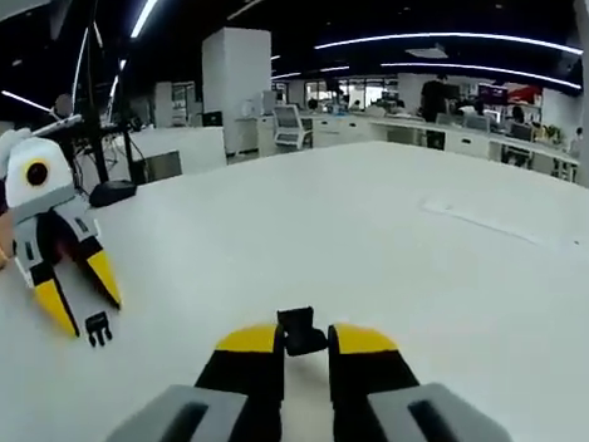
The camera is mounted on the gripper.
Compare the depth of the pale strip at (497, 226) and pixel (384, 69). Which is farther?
pixel (384, 69)
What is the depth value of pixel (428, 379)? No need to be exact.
11 cm
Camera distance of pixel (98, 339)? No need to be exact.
13 cm
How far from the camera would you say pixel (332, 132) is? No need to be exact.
282 cm
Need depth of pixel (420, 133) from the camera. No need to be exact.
251 cm
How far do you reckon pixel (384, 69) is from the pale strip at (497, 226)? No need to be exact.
536 cm
